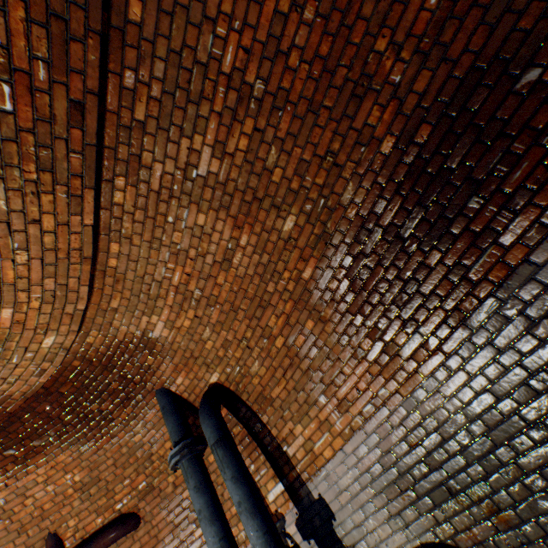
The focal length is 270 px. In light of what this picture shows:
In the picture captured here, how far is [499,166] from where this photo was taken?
5.64 ft

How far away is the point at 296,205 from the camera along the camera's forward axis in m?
2.54

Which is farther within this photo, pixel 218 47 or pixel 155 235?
pixel 155 235

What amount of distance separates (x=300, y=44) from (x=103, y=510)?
5.96 metres

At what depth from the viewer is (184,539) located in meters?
3.67

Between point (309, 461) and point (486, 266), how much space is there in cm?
265

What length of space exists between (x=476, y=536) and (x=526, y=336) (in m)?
1.53

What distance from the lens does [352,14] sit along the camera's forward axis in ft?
6.20

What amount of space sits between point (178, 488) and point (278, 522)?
5.17ft

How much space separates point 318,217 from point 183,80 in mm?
1526

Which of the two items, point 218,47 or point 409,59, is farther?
point 218,47

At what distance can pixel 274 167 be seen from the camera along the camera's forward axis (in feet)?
8.02

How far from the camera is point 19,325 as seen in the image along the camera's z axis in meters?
2.62

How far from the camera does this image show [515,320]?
5.71ft

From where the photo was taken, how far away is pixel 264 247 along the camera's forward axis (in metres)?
2.81

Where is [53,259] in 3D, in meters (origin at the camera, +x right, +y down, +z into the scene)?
(-1.96, -0.13, 2.43)

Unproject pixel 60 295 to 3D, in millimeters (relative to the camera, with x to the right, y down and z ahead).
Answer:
(-2082, 213, 2670)

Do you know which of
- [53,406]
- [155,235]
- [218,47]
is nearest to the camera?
[218,47]

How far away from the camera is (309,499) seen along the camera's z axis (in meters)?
3.02

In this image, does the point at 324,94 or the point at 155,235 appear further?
the point at 155,235

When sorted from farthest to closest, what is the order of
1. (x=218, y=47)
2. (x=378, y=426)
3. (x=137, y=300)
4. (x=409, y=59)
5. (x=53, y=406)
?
(x=53, y=406) → (x=137, y=300) → (x=378, y=426) → (x=218, y=47) → (x=409, y=59)

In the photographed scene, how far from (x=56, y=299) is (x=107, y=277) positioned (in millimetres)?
469

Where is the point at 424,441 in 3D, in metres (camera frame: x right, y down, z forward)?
(1.21, 1.35, 2.21)
